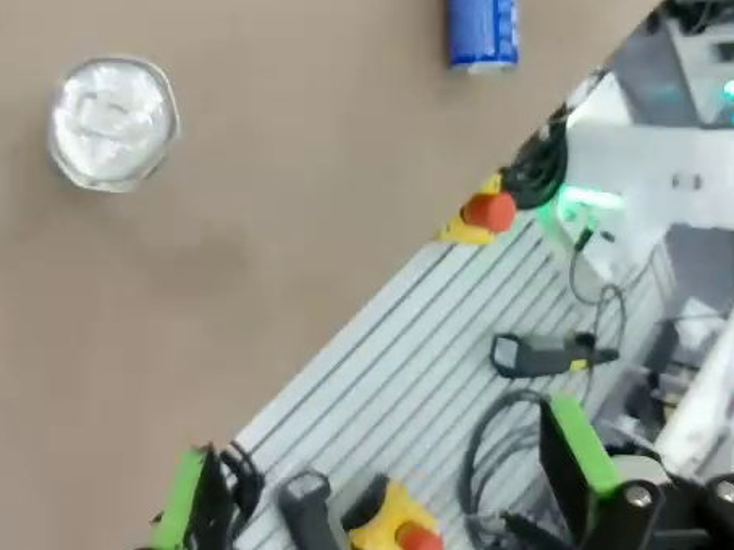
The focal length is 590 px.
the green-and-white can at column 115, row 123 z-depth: 197 mm
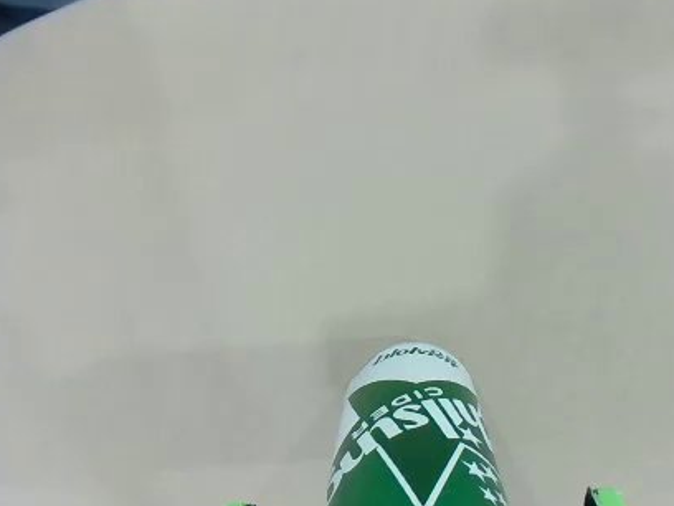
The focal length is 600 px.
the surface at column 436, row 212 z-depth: 235 mm
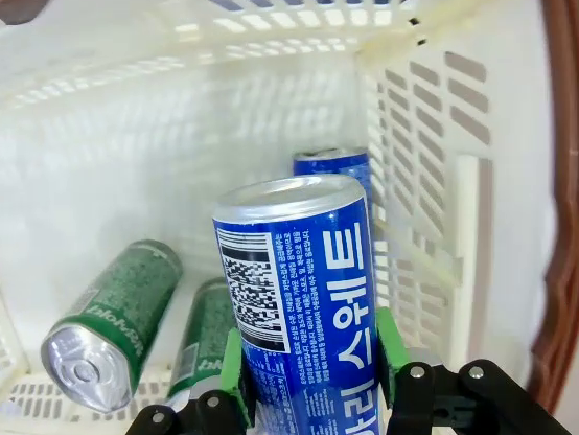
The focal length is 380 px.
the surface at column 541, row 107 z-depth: 90 mm
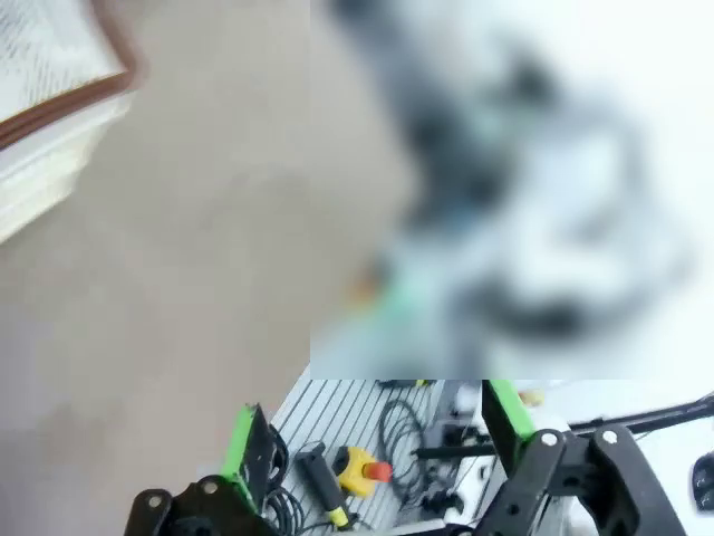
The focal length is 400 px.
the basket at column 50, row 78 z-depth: 194 mm
